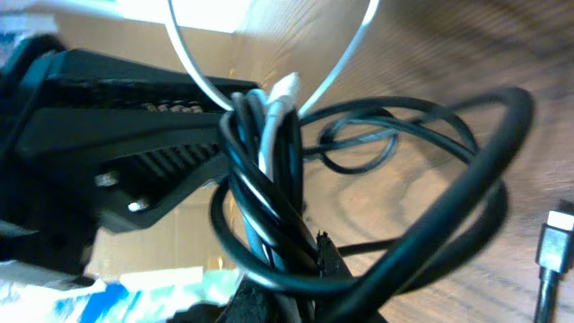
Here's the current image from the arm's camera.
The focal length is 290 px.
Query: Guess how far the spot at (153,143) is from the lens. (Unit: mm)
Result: approximately 101mm
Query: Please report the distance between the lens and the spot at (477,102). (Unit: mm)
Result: approximately 151mm
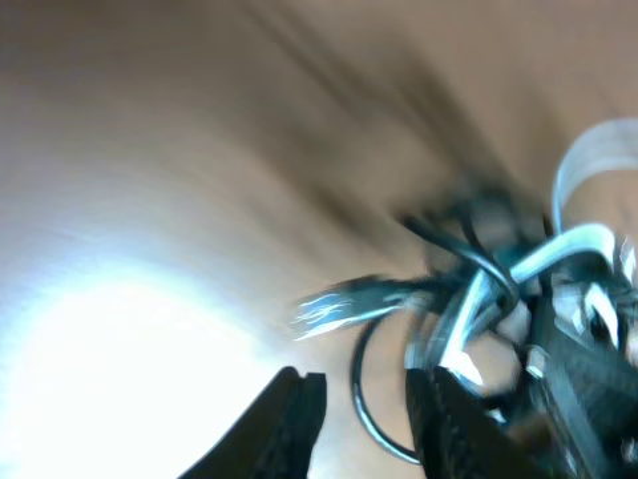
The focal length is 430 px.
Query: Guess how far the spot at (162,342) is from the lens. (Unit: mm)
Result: approximately 224mm
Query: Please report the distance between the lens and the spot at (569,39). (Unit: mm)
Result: approximately 309mm
